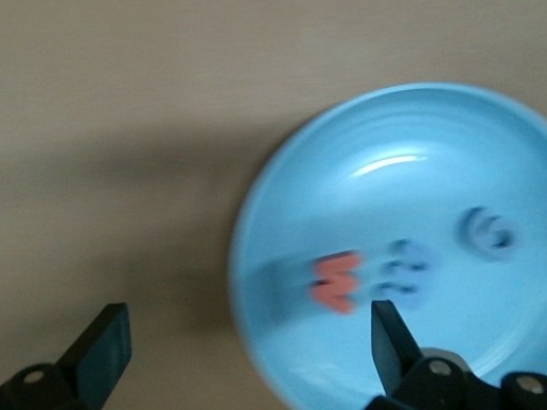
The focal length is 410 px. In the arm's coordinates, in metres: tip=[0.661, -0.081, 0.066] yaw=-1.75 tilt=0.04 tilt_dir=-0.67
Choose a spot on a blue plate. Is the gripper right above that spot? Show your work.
Blue plate: pixel (437, 198)
Spot straight below the gripper: (254, 264)
Gap right in the picture ≈ 0.102 m
Gap up in the picture ≈ 0.030 m
Picture right, in the arm's axes = (cos(yaw), sin(yaw)) = (cos(-1.75), sin(-1.75)) = (-0.178, -0.984)
Picture up, in the arm's axes = (-sin(yaw), cos(yaw)) = (0.984, -0.178)
Move = gap right * picture right + gap up * picture up = 0.102 * (-0.178, -0.984) + 0.030 * (0.984, -0.178) = (0.011, -0.106) m
Goal = tip + move = (0.661, -0.081) + (0.011, -0.106) = (0.672, -0.187) m
Length of the move = sqrt(0.011^2 + (-0.106)^2) = 0.107 m
Lined up (within 0.02 m)? 0.107 >= 0.02, so no
